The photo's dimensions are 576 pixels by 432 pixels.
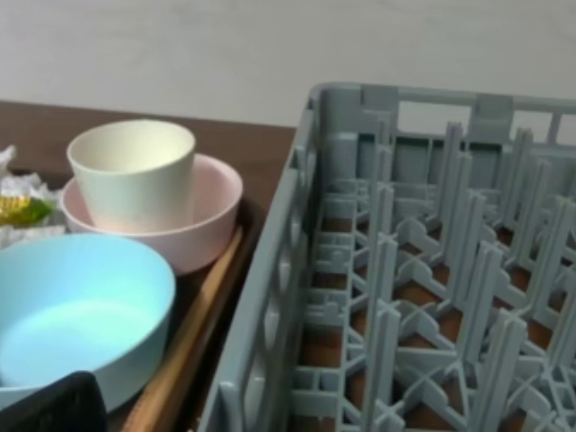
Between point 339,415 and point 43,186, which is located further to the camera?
point 43,186

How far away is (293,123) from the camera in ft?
1.99

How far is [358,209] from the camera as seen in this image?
437 millimetres

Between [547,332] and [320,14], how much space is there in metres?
0.37

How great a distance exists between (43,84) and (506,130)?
0.50m

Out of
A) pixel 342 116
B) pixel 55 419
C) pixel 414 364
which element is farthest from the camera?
pixel 342 116

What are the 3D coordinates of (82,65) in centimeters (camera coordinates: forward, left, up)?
(62.3, 21.4, 16.0)

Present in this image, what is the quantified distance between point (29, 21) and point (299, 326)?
1.562 feet

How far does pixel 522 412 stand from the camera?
0.28 metres

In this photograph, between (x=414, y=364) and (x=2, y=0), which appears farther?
(x=2, y=0)

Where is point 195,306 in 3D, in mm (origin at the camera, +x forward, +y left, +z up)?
(356, 55, -56)

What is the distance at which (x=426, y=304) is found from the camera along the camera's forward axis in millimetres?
340

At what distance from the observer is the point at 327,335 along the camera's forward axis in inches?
13.16

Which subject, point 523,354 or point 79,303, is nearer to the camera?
point 523,354

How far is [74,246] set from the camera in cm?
34.3

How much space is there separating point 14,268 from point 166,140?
0.12 m

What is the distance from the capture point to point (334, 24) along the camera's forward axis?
21.45 inches

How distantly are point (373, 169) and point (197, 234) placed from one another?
0.16m

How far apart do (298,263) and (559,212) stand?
0.15 metres

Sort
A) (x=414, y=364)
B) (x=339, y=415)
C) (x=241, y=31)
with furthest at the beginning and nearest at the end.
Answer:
1. (x=241, y=31)
2. (x=414, y=364)
3. (x=339, y=415)

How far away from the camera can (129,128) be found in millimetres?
383

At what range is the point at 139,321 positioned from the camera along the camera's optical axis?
33.7 cm

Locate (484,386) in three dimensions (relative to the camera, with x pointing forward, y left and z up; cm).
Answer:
(24.0, -8.9, -7.7)
